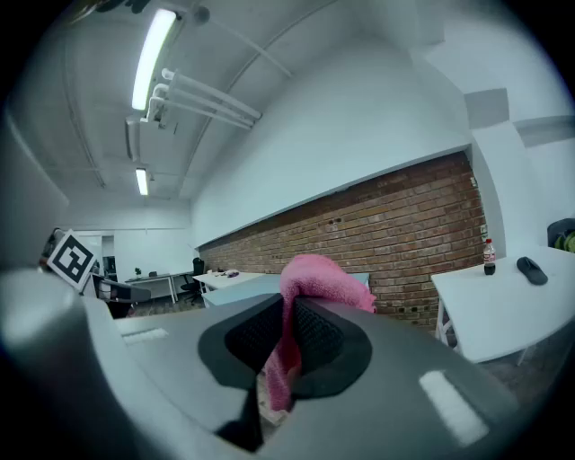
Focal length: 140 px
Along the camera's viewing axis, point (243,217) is 175.6 cm out.
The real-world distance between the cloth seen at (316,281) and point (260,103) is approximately 221.6 cm.
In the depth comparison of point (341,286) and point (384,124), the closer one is point (341,286).
